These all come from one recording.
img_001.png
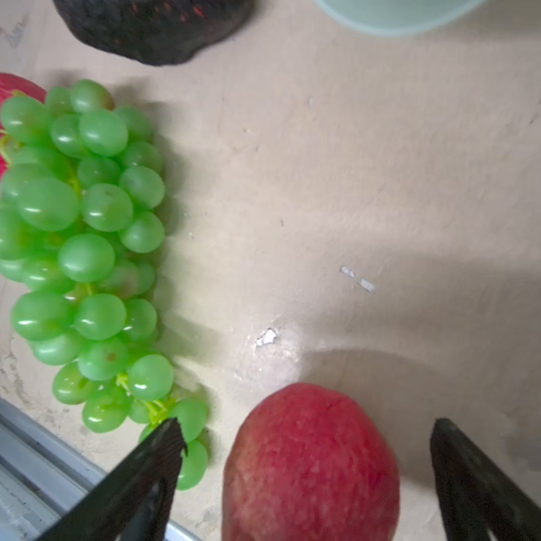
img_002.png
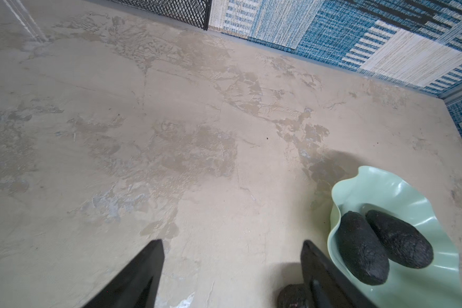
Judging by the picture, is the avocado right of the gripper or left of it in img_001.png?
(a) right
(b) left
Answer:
(b)
